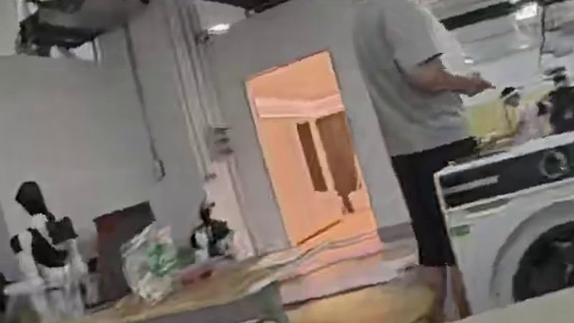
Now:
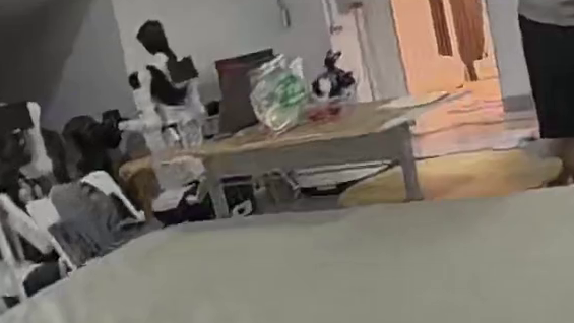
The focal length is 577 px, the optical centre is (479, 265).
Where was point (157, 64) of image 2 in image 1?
[37, 226]
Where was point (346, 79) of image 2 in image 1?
[222, 229]
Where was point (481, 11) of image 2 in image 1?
[350, 144]
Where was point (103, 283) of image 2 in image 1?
out of view
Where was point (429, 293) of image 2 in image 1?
out of view
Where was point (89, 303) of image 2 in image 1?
out of view
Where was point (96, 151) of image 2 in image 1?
out of view
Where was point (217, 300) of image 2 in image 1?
out of view
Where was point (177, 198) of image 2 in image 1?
out of view
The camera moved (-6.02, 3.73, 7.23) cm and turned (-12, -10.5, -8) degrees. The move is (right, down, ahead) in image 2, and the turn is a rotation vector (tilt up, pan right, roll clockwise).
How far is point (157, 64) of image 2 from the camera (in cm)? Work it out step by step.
In image 1: (37, 226)
Lens distortion: too large to triangulate
Estimated depth: about 334.2 cm
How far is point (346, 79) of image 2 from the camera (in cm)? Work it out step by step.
In image 1: (222, 229)
Lens distortion: too large to triangulate
Estimated depth: about 394.8 cm
